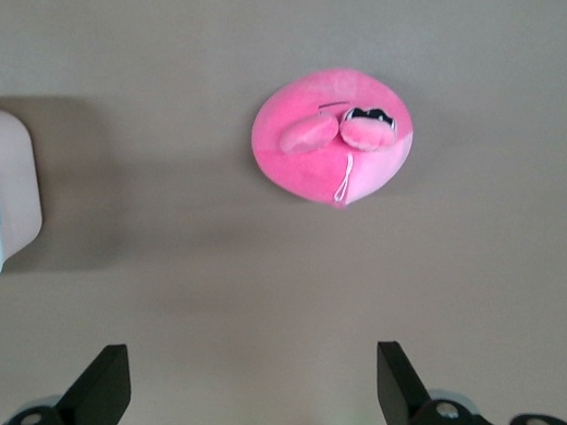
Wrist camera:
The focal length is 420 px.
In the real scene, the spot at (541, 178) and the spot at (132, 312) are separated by 63.6 centimetres, point to point.
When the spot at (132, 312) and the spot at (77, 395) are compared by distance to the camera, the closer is the spot at (77, 395).
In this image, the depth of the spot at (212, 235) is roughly 62.2 centimetres.
